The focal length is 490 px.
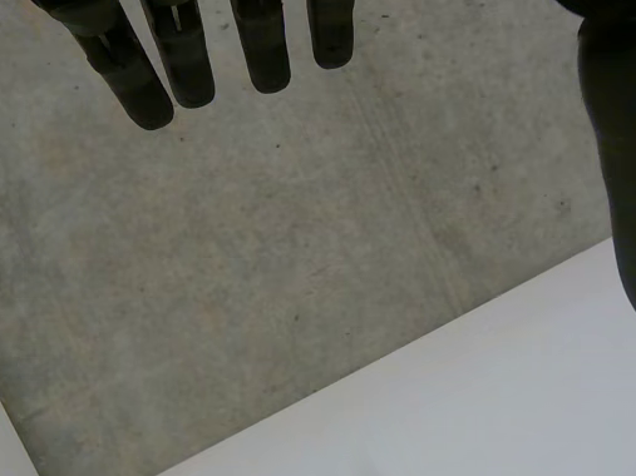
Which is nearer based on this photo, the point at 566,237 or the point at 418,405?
the point at 418,405

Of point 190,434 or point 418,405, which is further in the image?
point 190,434

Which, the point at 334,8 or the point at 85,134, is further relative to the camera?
the point at 85,134

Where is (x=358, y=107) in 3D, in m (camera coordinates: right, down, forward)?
(0.055, -0.179, 0.672)

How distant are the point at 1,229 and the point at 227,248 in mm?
270

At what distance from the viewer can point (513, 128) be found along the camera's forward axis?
2.297ft

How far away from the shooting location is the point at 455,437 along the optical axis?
1.246 ft

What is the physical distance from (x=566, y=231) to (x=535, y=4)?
0.34 meters

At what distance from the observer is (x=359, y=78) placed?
67.3cm

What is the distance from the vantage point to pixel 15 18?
62.2 cm

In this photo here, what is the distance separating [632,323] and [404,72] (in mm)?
432

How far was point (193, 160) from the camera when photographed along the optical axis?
642 millimetres

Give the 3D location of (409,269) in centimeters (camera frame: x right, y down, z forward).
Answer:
(12.7, 4.4, 67.4)

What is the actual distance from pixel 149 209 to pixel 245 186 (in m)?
0.12

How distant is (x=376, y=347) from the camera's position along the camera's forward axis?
66.5 centimetres

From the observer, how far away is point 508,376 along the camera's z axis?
0.44 meters

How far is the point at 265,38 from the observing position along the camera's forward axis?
151 mm

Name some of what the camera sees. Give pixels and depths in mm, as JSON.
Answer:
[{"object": "grey wall", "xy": [255, 252], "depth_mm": 648}]
